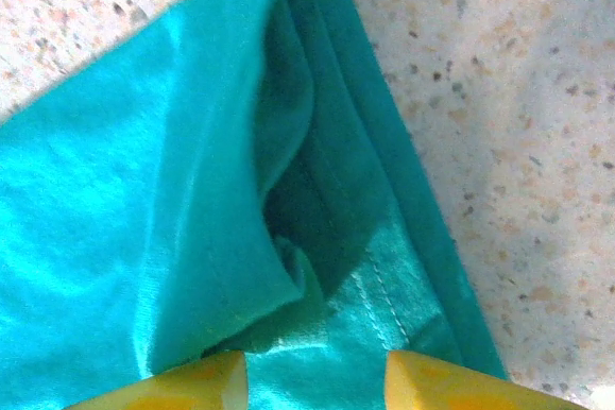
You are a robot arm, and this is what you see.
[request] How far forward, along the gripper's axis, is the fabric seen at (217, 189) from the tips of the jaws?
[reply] Around 1.4 centimetres to go.
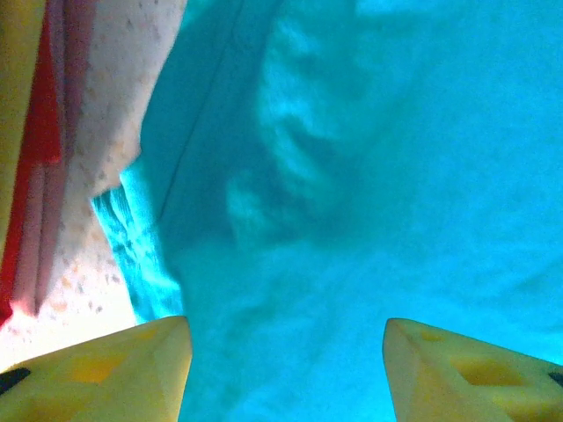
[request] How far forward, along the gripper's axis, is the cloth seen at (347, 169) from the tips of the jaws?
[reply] Around 4.5 centimetres to go.
